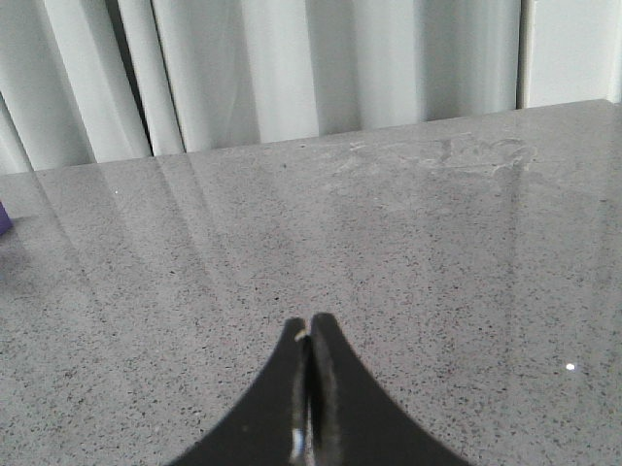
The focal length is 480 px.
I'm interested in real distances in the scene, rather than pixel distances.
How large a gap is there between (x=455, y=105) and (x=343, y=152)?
7.85 inches

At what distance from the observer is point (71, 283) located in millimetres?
485

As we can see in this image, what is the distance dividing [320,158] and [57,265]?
0.354 metres

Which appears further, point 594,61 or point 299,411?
point 594,61

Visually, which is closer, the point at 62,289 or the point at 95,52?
the point at 62,289

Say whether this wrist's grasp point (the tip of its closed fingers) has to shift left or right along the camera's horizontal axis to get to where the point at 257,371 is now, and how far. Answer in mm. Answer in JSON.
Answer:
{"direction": "left", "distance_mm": 39}

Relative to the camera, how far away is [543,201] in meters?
0.483

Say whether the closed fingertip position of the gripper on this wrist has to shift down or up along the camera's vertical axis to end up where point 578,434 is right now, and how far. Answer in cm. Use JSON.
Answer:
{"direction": "down", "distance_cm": 8.4}

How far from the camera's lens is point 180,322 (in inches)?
15.87

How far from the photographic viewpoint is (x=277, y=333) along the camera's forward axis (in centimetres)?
37.2

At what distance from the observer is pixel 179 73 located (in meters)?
0.726

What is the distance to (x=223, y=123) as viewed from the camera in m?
0.780

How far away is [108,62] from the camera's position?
0.721m

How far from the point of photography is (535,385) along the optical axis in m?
0.295

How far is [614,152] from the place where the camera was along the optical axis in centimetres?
55.1

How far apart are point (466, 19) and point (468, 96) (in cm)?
11.0

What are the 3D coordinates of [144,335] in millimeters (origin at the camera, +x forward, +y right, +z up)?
(396, -135, -94)

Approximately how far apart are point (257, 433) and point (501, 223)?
0.437 m

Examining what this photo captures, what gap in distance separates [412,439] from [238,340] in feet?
1.051

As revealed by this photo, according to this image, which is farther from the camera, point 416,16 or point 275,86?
point 275,86

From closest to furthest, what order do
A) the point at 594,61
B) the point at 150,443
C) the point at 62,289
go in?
the point at 150,443 → the point at 62,289 → the point at 594,61

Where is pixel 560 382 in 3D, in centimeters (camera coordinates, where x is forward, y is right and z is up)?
(29.4, 15.4, -9.8)

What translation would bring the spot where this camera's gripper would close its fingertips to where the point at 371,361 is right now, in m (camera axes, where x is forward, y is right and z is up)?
(0.216, 0.041, -0.065)

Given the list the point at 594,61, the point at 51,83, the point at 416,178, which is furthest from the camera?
the point at 51,83

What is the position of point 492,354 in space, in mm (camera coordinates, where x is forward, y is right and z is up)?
(321, 123, -89)

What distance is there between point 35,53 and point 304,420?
2.810 feet

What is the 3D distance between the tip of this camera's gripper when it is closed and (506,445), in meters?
0.203
